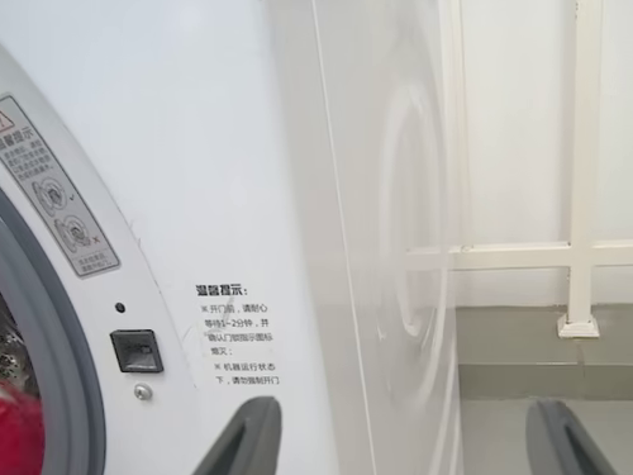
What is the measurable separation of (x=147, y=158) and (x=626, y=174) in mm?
1115

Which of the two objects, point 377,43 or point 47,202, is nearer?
point 47,202

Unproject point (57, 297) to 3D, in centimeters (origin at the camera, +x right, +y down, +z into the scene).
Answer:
(-12.4, 3.0, 31.3)

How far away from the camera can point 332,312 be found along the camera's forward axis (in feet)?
0.894

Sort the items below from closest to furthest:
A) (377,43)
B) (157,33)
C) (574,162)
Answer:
(157,33) < (377,43) < (574,162)

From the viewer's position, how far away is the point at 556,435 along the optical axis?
89 millimetres

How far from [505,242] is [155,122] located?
1.060 meters

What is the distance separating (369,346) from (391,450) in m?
0.083

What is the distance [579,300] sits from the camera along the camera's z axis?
3.683 ft

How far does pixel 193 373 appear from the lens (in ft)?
0.909

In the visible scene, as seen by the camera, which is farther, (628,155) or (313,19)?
(628,155)

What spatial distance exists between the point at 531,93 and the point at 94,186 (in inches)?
39.87

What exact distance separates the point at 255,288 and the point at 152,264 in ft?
0.146

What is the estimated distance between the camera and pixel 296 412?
0.879 feet

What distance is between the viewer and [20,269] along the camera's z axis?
1.026 feet

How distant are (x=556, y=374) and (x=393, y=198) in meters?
0.827

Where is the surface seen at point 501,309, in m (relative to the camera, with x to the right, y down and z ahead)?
(0.398, 0.152, 1.308)

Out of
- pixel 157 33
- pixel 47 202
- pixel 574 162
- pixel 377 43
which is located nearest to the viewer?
pixel 157 33

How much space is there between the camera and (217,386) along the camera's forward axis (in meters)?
0.276

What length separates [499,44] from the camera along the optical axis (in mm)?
1153

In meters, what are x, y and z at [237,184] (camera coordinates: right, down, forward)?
(-0.030, -0.019, 0.249)

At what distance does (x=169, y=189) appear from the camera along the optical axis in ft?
0.844
